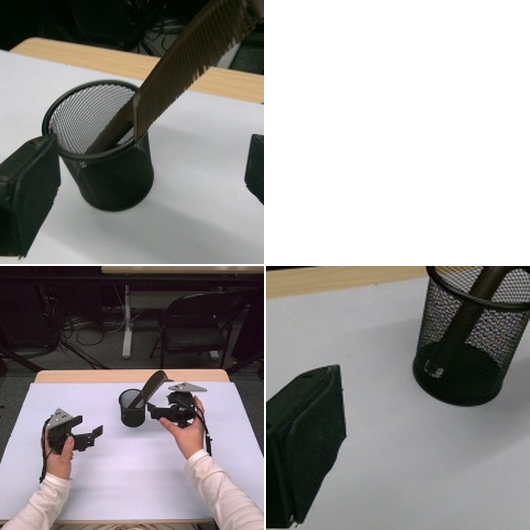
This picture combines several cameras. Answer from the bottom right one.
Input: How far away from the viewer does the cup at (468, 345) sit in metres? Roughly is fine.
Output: 0.22 metres
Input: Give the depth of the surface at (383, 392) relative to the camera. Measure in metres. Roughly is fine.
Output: 0.27 metres
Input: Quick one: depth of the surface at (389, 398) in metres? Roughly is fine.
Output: 0.26 metres
